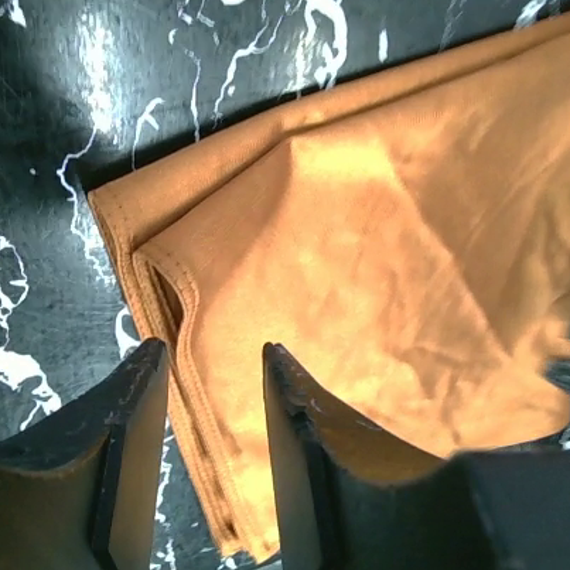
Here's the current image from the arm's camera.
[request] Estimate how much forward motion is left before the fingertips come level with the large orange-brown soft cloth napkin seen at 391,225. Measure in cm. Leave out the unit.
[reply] 9.5
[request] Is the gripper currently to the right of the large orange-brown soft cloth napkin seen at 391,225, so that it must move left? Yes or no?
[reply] No
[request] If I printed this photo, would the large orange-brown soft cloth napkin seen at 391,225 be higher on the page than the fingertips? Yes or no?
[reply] Yes
